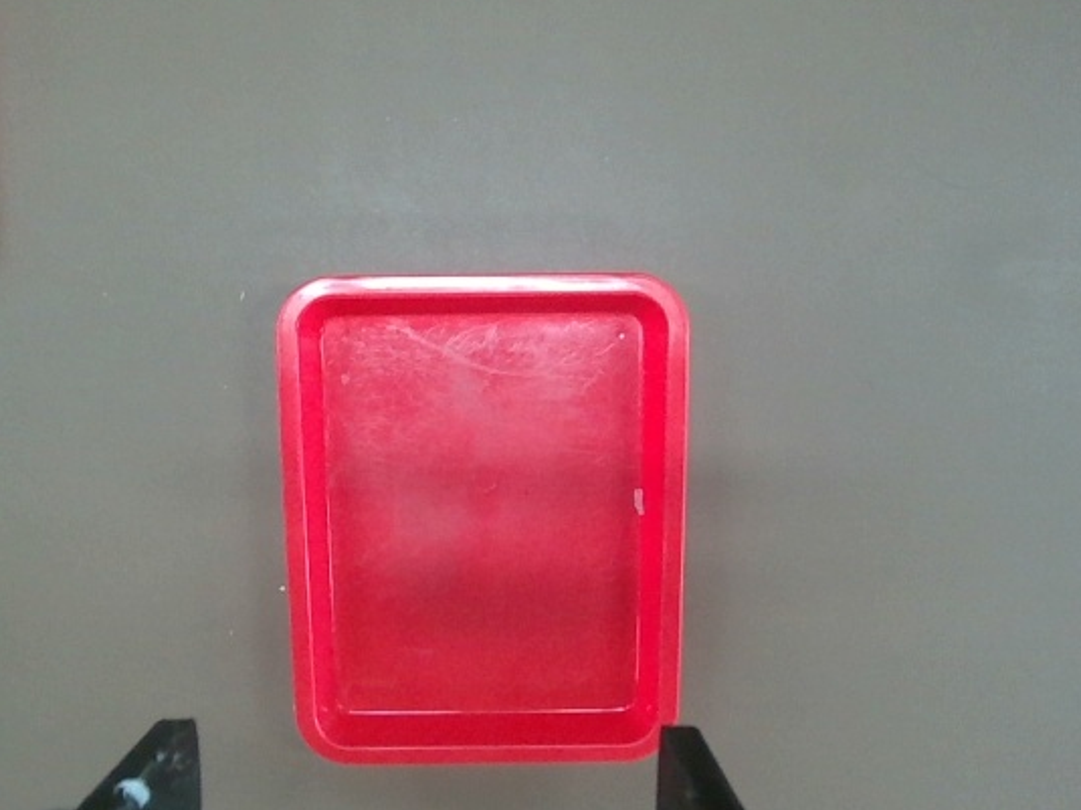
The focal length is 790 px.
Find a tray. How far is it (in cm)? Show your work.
Location: (485, 425)
Endpoints: (481, 278), (486, 760)
Size in pixels = sqrt((486 - 481)^2 + (760 - 278)^2) = 482 px
True size: about 33.2 cm
Depth = focal length * true size / size in pixels = 790 * 33.2 / 482 = 54.4 cm
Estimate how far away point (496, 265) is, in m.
0.526
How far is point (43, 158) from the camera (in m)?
0.515
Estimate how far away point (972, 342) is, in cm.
53.4
